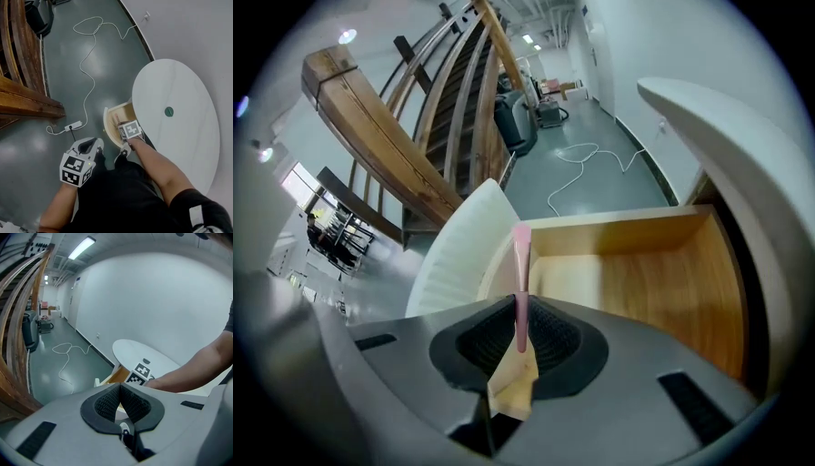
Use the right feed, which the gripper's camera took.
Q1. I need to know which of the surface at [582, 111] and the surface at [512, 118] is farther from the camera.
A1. surface at [582, 111]

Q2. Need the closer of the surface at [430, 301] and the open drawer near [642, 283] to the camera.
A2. surface at [430, 301]

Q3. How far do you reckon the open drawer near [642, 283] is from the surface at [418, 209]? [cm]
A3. 73.4

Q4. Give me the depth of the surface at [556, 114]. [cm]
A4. 162.4

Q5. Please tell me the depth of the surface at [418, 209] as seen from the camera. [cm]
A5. 49.7

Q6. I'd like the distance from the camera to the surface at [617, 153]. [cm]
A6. 108.1

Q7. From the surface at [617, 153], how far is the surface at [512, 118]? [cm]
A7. 111.5

